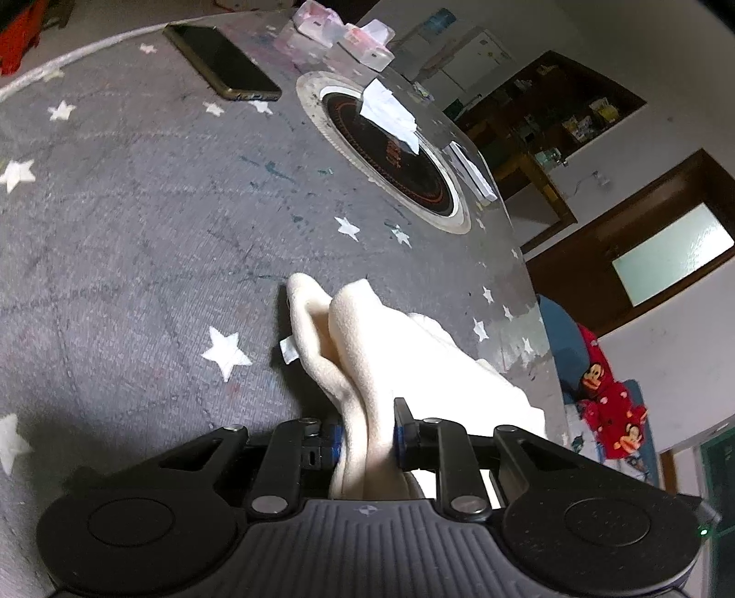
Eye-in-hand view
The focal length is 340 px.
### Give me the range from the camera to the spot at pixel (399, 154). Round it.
~17 in.

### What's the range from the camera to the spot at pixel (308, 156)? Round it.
~10 in.

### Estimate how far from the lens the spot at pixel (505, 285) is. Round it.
~17 in.

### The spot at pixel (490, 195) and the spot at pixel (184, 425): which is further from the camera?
The spot at pixel (490, 195).

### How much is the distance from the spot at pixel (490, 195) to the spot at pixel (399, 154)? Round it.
~11 in.

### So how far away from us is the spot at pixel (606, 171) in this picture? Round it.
~79 in.

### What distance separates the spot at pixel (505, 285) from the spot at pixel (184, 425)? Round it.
~17 in.

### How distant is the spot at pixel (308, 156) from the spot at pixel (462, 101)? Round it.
~184 in.

